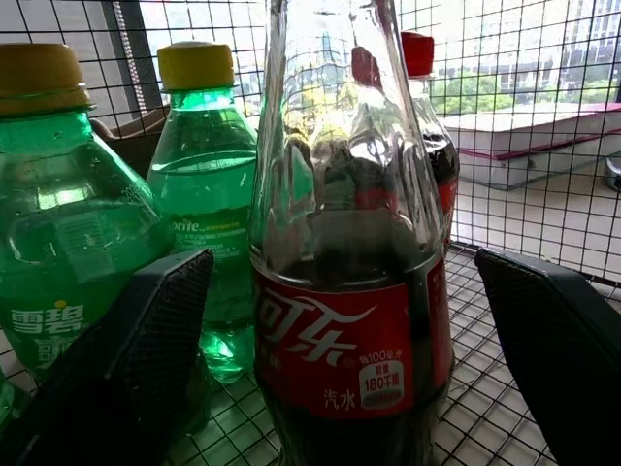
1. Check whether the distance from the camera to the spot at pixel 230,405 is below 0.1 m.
No.
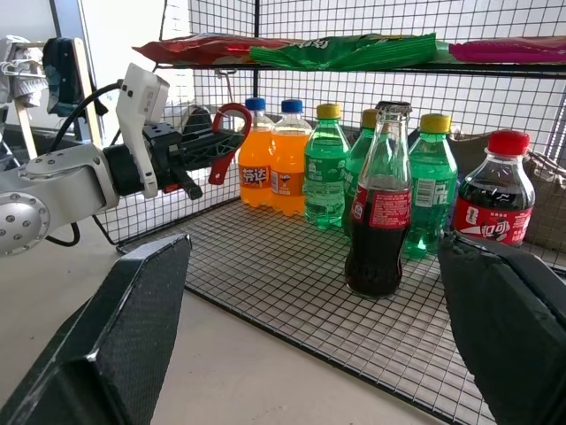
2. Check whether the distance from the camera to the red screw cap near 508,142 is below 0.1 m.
No.
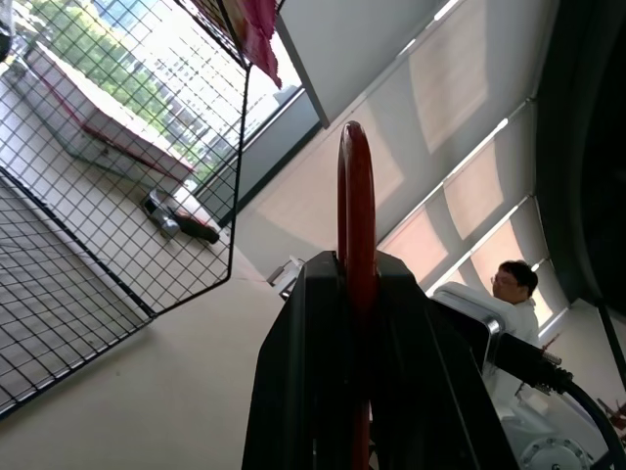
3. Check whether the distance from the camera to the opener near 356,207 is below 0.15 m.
Yes.
